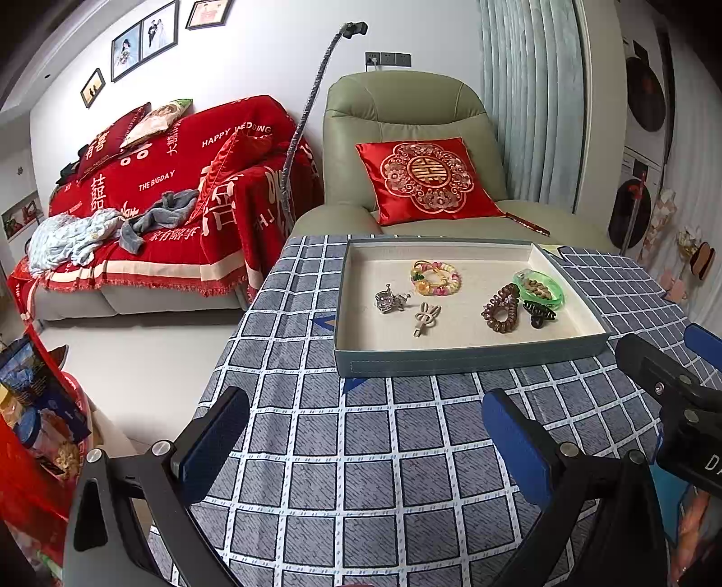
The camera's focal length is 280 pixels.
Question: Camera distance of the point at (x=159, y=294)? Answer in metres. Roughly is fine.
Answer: approximately 0.92 metres

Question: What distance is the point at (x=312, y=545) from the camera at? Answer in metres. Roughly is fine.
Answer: approximately 0.13 metres

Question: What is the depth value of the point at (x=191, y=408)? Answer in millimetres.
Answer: approximately 808 millimetres

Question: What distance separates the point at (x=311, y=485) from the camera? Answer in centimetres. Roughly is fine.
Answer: approximately 16 centimetres

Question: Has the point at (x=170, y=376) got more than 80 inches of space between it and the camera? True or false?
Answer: false

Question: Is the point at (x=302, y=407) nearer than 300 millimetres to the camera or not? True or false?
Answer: true

